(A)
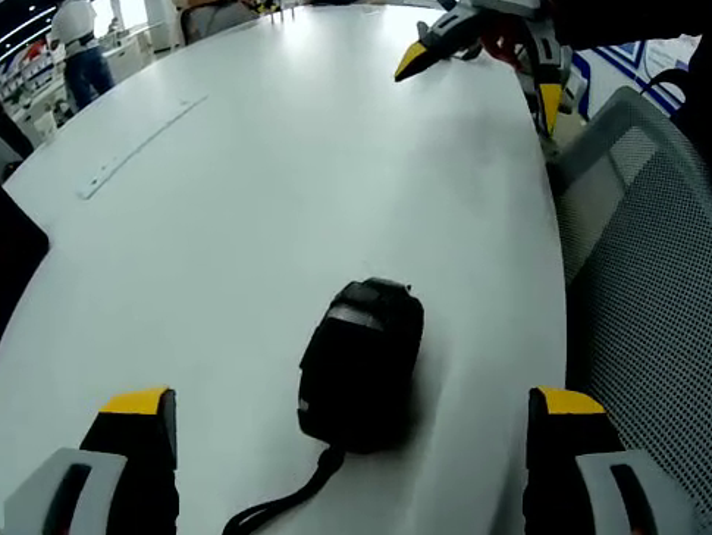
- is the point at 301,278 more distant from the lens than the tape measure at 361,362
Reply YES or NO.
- YES
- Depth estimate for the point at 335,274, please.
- 24.4 centimetres
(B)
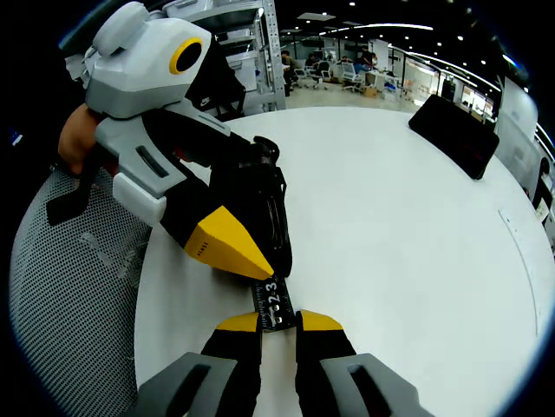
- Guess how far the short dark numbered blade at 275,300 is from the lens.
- 11.0 centimetres
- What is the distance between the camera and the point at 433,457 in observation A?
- 16.1 centimetres
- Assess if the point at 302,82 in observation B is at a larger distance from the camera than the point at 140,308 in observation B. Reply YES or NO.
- YES
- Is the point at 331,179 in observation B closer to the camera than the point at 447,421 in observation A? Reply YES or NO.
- NO
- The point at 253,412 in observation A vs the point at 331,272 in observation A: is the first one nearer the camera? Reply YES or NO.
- YES
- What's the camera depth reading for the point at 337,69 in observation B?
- 314.1 centimetres
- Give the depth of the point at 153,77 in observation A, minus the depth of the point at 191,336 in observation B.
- 53.6 centimetres
